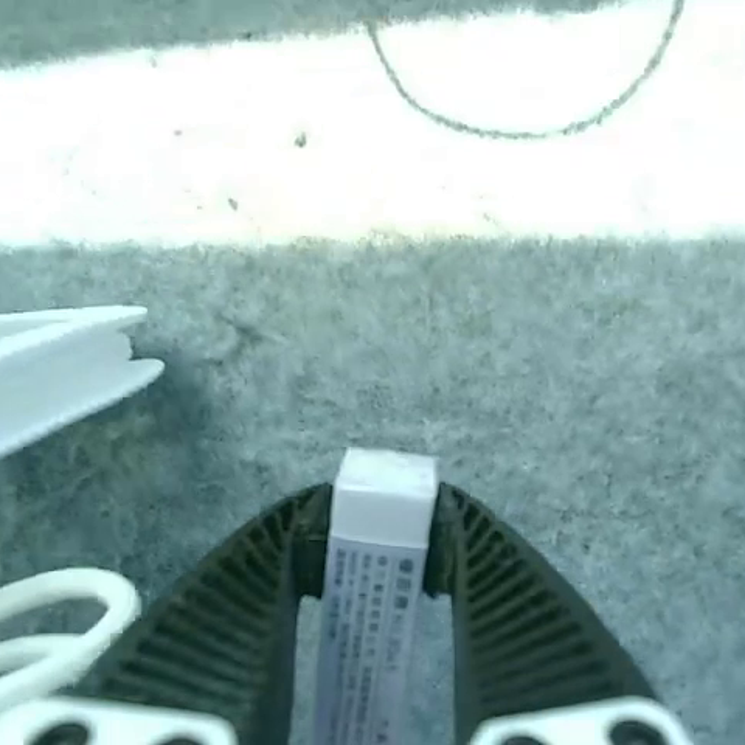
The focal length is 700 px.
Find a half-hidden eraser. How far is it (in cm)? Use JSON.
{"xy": [367, 607], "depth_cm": 11.8}
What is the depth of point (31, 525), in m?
0.211
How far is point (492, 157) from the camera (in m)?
0.204
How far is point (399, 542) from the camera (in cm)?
11.6
